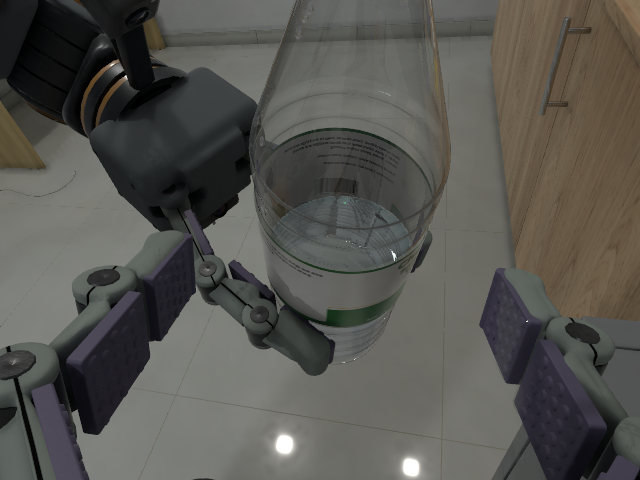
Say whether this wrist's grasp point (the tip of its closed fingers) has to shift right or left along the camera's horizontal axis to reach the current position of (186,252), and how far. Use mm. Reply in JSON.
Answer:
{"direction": "left", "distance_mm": 47}

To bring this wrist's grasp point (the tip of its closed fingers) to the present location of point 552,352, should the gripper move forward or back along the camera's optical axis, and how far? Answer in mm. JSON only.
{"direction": "back", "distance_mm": 37}

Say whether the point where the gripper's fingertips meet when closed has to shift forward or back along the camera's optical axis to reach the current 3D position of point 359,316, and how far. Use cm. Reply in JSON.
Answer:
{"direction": "forward", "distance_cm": 3.3}

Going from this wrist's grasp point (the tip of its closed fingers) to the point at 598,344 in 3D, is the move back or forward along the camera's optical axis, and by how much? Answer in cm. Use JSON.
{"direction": "back", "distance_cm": 3.5}

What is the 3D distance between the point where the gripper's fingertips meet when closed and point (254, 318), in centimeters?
5.4

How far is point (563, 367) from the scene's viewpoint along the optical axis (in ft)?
0.319

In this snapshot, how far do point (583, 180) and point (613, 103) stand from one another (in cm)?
12.9

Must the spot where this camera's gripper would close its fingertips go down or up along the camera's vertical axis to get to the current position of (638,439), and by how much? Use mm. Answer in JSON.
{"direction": "down", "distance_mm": 22}

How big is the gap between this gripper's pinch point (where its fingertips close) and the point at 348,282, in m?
0.007

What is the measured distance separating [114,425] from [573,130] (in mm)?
1132

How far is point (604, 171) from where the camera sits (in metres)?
0.597

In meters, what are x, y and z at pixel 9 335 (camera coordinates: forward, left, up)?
(1.238, 0.881, -0.271)

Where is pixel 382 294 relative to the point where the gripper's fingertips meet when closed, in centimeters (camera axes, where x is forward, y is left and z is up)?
(2.2, -1.7, -0.5)

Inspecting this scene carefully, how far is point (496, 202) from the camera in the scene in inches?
54.01

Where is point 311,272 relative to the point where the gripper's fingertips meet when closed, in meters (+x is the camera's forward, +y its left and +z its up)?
(0.005, 0.009, 0.004)

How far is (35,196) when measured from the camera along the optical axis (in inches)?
66.71

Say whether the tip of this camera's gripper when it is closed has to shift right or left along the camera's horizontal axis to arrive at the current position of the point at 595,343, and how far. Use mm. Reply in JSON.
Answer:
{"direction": "right", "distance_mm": 60}

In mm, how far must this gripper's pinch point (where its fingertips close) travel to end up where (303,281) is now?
18

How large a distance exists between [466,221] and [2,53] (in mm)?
1257

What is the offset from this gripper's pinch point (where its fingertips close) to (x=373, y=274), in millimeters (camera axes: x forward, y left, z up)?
(3, -12, 4)
